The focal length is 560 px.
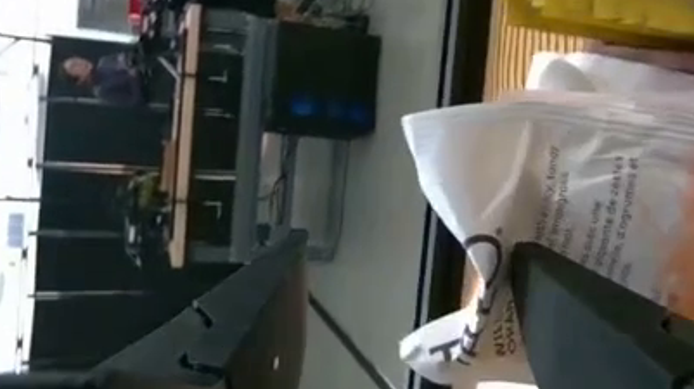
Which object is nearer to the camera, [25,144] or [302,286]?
[302,286]

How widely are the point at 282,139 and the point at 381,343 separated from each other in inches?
42.86

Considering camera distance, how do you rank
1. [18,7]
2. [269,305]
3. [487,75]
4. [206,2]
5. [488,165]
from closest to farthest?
1. [269,305]
2. [488,165]
3. [487,75]
4. [206,2]
5. [18,7]

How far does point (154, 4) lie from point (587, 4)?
109.60 inches

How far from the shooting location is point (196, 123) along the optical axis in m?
2.542

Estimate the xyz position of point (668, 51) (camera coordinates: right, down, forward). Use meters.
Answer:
(0.080, -0.035, 0.133)

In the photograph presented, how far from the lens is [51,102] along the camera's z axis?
11.608ft

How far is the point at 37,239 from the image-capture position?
3.716 metres

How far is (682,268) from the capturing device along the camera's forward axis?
108 millimetres

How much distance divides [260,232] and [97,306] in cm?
178.4

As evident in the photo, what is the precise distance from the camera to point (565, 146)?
10.7cm

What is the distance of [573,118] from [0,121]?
4084 millimetres

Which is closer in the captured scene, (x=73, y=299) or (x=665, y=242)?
(x=665, y=242)

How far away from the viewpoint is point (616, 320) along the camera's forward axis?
72 mm

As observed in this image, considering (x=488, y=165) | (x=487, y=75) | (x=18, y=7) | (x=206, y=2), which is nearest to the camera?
(x=488, y=165)

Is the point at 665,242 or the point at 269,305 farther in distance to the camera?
the point at 665,242

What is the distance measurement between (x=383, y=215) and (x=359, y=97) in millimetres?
520

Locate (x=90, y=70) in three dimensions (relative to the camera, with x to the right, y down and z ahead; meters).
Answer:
(-1.578, -0.773, 3.467)

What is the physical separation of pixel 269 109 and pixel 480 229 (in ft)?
7.591

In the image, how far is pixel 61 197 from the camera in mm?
3693

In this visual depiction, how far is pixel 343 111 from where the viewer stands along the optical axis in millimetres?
2414

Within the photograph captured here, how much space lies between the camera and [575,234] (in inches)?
4.19

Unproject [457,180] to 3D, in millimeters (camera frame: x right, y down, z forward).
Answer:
(21, -3, 105)
